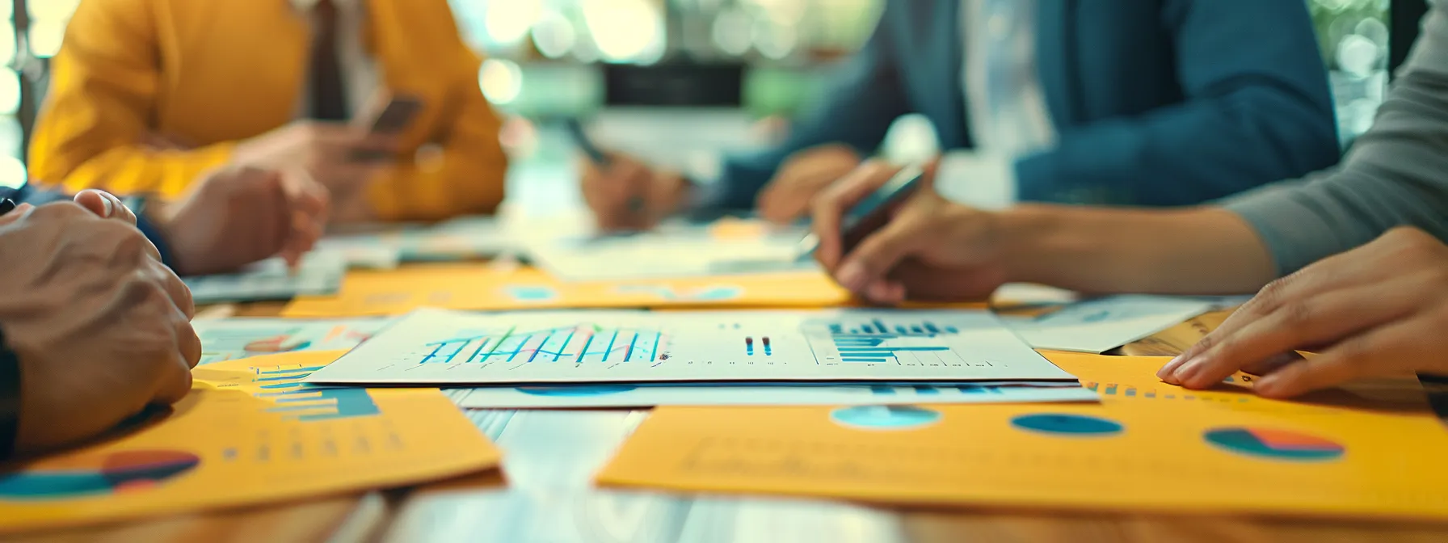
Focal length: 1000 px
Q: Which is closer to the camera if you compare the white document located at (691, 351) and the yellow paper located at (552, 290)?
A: the white document
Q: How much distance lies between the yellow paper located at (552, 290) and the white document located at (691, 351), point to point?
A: approximately 0.174 m
